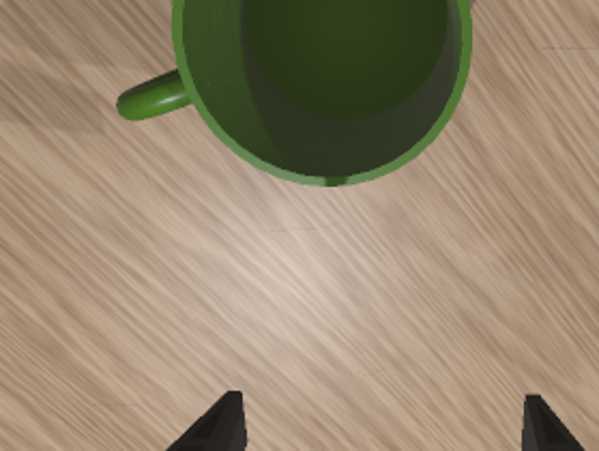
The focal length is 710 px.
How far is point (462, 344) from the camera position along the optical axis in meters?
0.34

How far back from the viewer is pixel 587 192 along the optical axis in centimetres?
30.0

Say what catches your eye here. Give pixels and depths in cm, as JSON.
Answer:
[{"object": "mug", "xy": [316, 33], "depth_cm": 29.1}]

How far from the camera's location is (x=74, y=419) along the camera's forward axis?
0.38m

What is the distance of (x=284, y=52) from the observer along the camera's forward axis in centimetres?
29.5

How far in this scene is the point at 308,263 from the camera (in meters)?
0.33

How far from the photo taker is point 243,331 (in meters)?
0.35

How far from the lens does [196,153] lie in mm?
321

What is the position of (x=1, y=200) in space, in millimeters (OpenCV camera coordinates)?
(-131, -10, 342)

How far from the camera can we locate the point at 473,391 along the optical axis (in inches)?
13.53
